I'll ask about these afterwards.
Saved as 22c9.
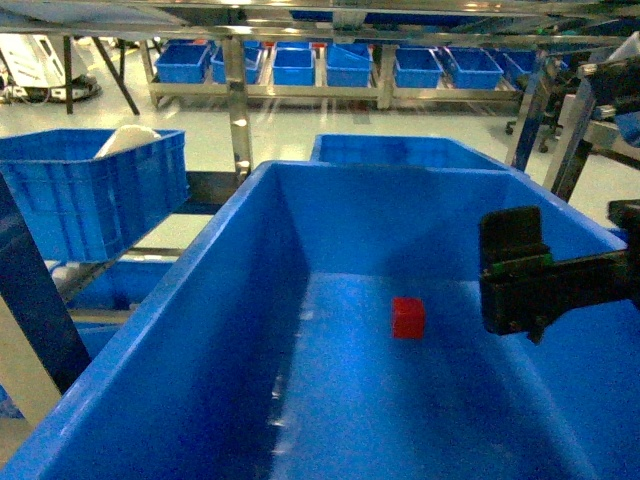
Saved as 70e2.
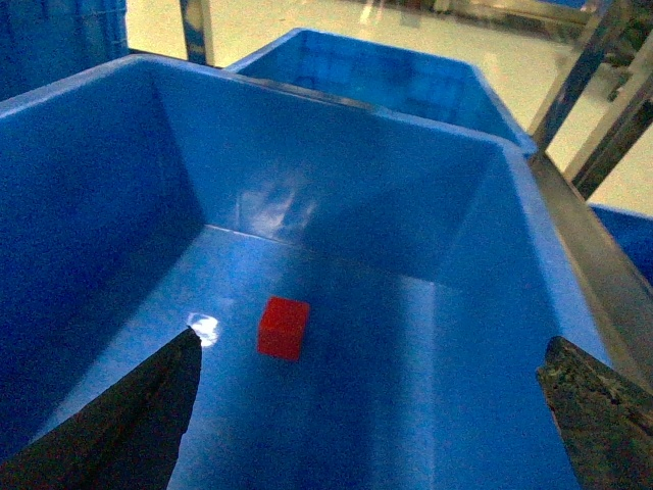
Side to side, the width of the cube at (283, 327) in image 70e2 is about 3.5 centimetres.
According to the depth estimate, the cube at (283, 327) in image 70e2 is 32.8 centimetres from the camera.
